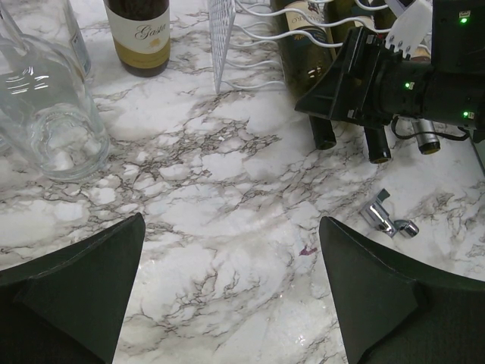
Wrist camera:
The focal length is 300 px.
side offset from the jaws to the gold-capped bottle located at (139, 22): left by 11.6 centimeters
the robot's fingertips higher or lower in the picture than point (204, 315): higher
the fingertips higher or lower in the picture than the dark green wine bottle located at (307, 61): lower
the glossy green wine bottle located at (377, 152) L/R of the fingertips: right
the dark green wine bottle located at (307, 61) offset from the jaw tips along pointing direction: 32.6 centimeters
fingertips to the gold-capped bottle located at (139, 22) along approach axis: 28.4 centimeters
